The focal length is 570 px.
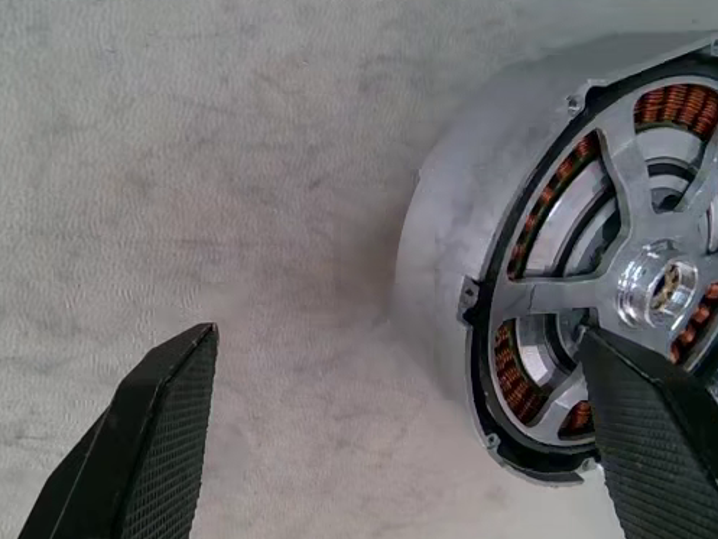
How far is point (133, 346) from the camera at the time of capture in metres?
0.109

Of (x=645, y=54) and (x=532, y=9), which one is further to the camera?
(x=532, y=9)

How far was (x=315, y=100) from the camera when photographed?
0.354 ft

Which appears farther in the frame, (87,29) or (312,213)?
(312,213)

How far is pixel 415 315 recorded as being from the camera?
0.114 meters

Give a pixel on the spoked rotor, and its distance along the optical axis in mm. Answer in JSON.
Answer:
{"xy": [659, 288], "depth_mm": 122}

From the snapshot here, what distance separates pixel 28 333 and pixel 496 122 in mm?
94

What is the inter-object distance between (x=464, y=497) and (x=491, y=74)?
0.119 m

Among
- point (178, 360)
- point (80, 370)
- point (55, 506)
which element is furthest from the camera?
point (80, 370)

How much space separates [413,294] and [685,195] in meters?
0.061

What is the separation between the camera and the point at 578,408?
0.419 ft

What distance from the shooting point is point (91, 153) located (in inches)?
3.66

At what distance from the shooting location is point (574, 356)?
12.5 cm

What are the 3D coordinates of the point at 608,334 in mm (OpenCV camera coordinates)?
(41, 11, 97)

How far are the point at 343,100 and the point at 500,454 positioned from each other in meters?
0.076

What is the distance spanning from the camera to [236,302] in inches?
4.56

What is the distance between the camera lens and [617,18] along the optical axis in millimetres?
135

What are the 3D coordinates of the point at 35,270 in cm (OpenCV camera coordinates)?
(-5.6, 0.0, 9.6)
